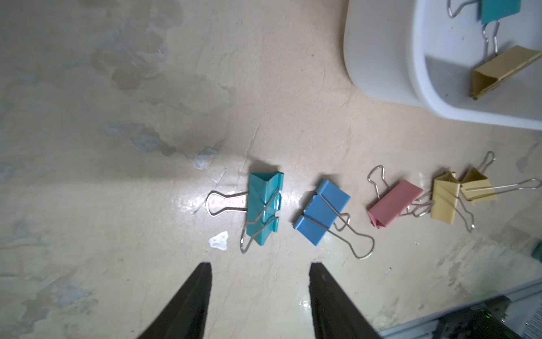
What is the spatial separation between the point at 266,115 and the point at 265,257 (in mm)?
118

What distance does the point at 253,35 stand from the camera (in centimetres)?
12.1

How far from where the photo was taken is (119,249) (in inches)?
5.12

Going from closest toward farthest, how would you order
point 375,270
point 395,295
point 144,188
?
point 144,188 → point 375,270 → point 395,295

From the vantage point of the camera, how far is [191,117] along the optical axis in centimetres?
12.4

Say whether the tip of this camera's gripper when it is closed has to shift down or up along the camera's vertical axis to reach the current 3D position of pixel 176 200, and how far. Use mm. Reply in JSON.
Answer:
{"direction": "up", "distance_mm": 27}

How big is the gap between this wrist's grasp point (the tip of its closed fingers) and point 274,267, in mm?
96

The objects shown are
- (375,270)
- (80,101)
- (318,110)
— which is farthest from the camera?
(375,270)

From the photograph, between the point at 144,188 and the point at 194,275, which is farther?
the point at 144,188

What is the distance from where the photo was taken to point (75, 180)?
114 mm

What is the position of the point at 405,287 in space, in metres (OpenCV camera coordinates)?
(0.203, 0.162, 0.267)

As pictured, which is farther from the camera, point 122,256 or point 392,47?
point 122,256

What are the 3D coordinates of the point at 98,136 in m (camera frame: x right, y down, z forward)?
(-0.096, -0.016, 0.112)

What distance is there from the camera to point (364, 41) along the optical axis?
0.111 meters

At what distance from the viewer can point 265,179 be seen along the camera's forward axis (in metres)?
0.137

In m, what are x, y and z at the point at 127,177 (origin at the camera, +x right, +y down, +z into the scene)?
(-0.086, 0.008, 0.122)

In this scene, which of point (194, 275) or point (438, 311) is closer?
point (194, 275)

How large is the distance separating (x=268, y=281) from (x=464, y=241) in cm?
30.7

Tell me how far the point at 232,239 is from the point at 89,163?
10.7cm

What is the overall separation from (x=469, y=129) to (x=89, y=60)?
0.338 metres

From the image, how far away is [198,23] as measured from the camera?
0.363ft

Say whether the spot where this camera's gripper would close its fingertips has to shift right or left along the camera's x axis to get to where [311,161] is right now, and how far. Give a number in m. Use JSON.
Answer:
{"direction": "right", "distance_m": 0.042}

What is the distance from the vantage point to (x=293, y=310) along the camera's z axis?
208 mm

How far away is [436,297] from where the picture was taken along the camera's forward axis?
30.4 centimetres

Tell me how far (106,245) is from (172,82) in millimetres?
110

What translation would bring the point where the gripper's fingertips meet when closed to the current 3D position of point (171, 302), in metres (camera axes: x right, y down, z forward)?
(-0.033, -0.003, -0.026)

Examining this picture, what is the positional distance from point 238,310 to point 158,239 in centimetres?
10.5
